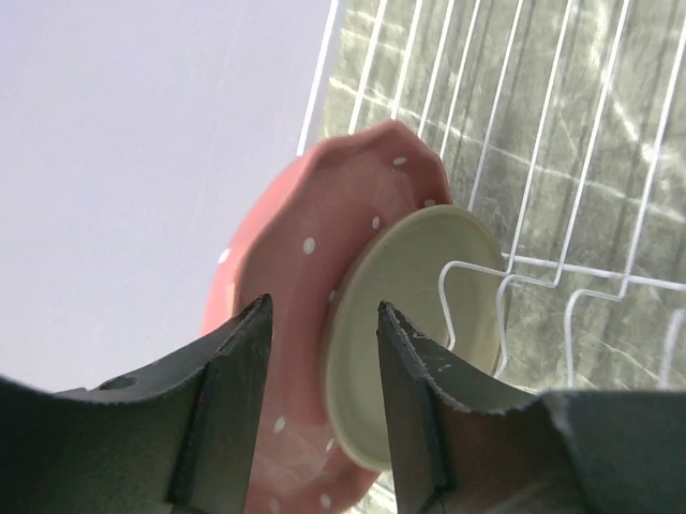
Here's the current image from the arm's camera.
Based on the photo, which is closer to the gripper's fingertips: the dish rack at (549,104) or the pink dotted plate at (356,184)? -> the pink dotted plate
is the taupe plate at (397,270) to the right of the robot's gripper? (yes/no) -> yes
Moving the taupe plate at (397,270) toward the dish rack at (549,104): up or down, as seen in the picture? -> up
